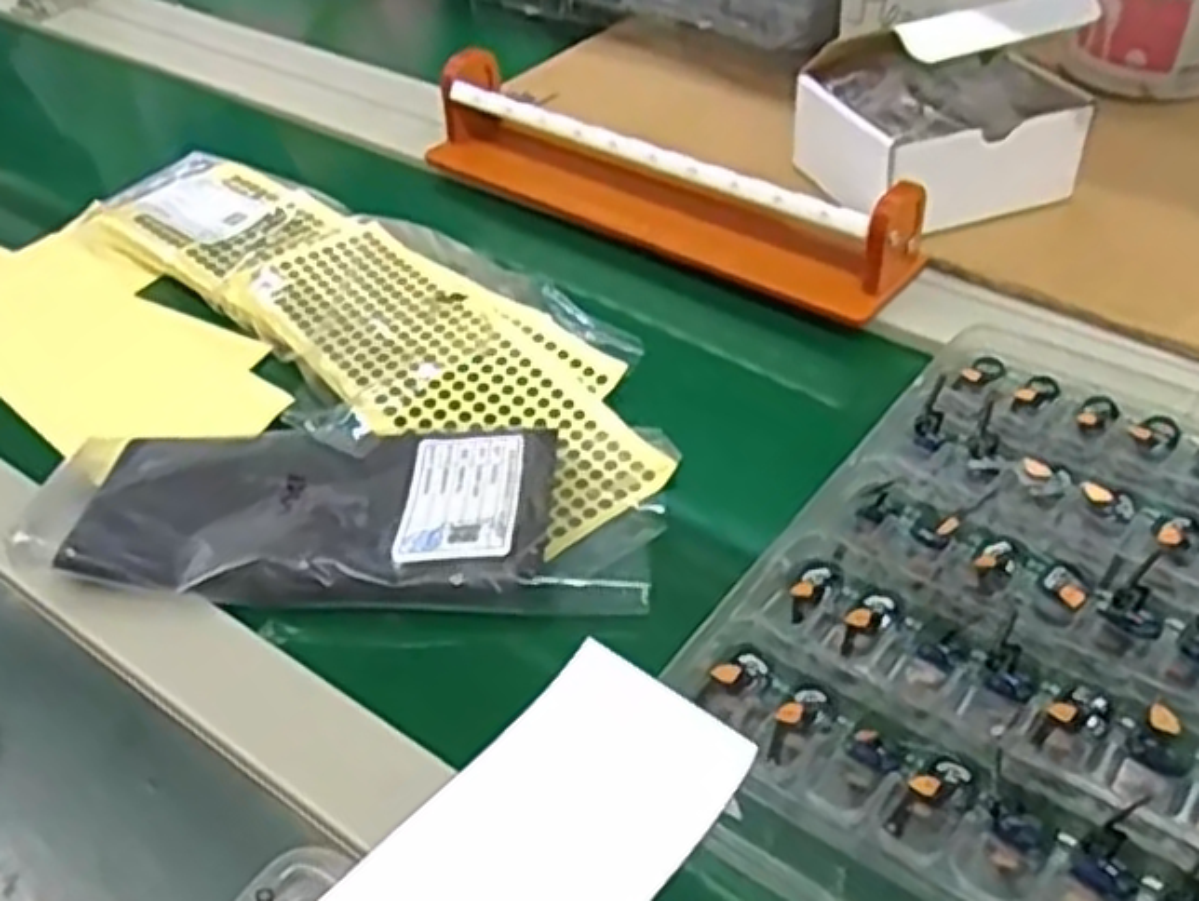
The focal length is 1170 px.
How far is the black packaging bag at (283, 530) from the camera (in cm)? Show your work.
Opposite edges: (24, 516), (549, 516)
Physical span ≈ 21.6 cm
Span in the image = 549 - 24 = 525 px
Depth = focal length * physical span / span in the image = 1170 * 21.6 / 525 = 48.1 cm
